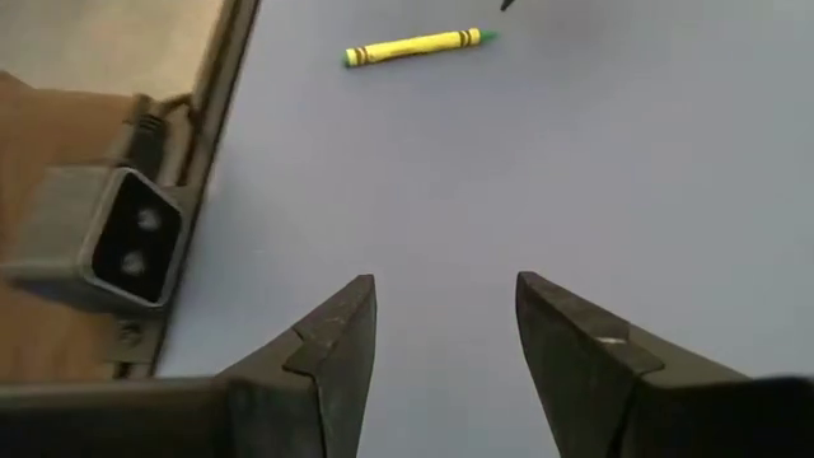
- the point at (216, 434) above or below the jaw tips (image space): below
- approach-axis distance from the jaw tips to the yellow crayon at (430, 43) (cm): 16.5
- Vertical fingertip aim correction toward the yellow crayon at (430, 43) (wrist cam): up
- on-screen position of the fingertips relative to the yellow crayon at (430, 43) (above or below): below
